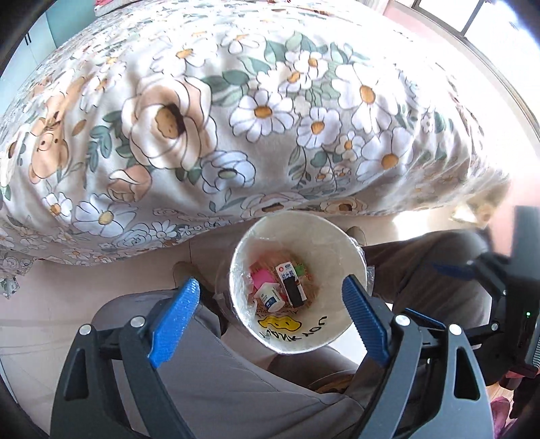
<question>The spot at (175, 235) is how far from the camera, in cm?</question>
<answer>31.5 cm</answer>
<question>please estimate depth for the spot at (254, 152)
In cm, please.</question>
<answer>16.8 cm</answer>
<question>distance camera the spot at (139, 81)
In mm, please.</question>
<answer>118 mm</answer>
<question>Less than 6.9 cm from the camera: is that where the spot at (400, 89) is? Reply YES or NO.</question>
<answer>NO</answer>
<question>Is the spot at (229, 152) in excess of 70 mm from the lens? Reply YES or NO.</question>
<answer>YES</answer>
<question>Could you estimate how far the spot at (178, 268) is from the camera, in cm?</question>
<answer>55.7 cm</answer>
